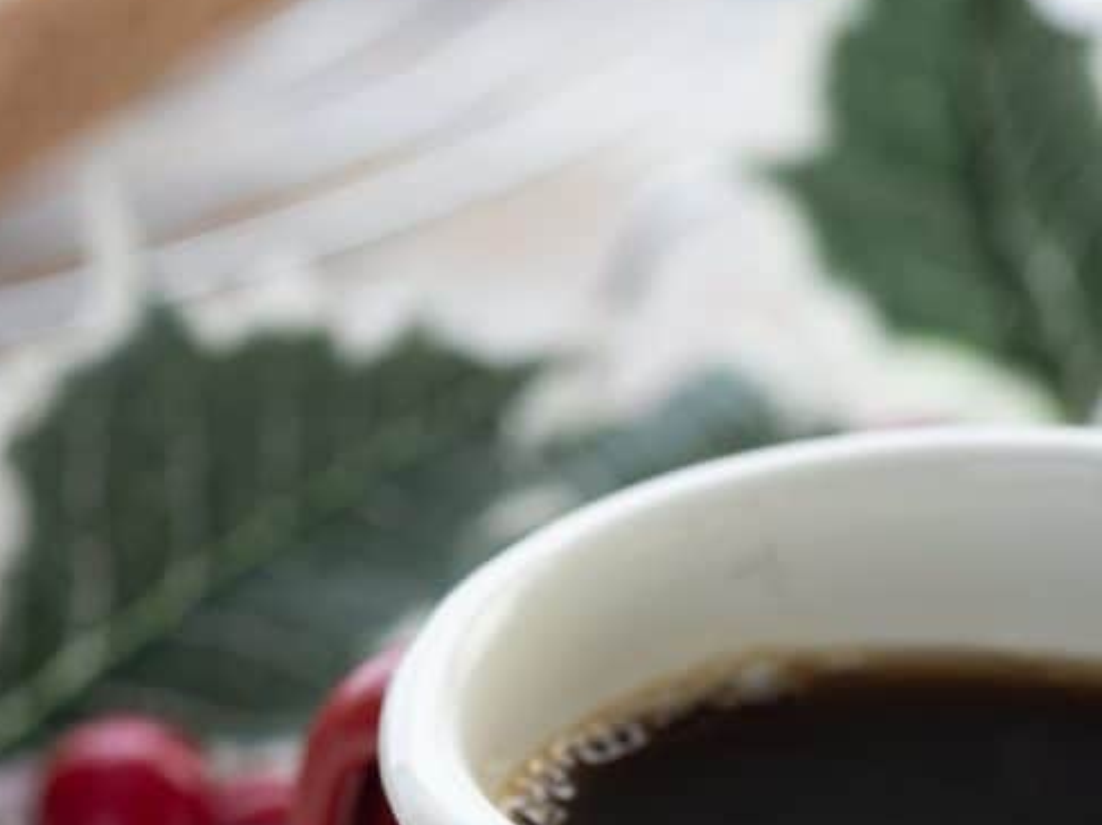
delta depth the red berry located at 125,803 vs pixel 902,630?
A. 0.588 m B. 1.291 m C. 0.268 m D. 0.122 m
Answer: D.
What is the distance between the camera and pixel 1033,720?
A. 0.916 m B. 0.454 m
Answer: B.
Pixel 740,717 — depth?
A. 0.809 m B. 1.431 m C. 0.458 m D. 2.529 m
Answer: C.
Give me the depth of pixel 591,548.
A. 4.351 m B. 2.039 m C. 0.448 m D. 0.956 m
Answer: C.
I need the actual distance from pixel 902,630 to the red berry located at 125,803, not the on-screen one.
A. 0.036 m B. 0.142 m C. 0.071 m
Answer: B.
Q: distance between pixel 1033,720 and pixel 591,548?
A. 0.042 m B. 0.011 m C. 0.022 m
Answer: A.
